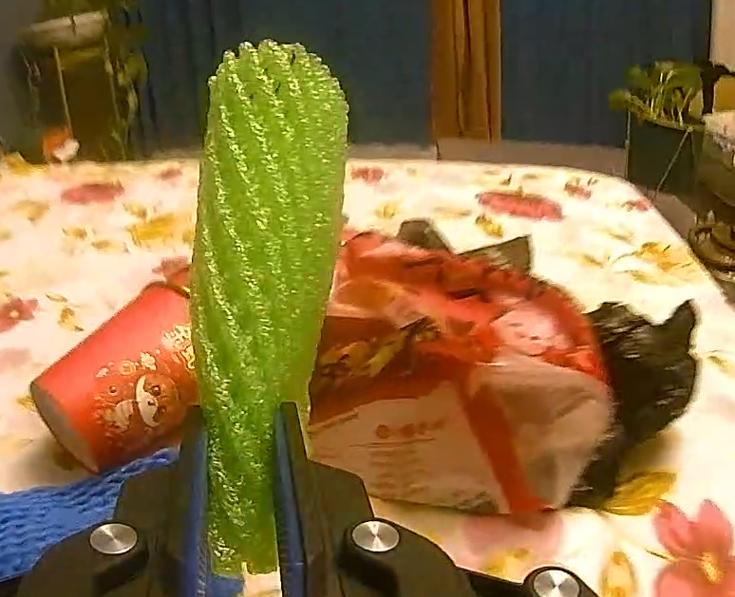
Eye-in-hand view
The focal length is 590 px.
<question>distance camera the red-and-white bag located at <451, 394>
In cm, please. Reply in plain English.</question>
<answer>The depth at the red-and-white bag located at <451, 394> is 22.8 cm.</answer>
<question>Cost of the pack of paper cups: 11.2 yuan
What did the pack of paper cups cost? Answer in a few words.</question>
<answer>11.2 yuan</answer>
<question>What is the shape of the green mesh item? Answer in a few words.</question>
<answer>A long, rounded tube</answer>
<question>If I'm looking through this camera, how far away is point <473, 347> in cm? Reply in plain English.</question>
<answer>Point <473, 347> is at a depth of 22.1 cm.</answer>
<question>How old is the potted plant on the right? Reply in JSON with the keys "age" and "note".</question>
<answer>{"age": null, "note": "The plant's age can't be told from the photo."}</answer>
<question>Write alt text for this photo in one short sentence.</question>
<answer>A gripper holds a green foam mesh sleeve over a table with a floral cloth, a paper cup and crumpled bags.</answer>
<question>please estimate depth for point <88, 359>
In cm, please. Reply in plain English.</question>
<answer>By my estimate, point <88, 359> is 23.4 cm from the camera.</answer>
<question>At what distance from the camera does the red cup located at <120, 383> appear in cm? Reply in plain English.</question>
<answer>The distance from the camera to the red cup located at <120, 383> is 23.0 cm.</answer>
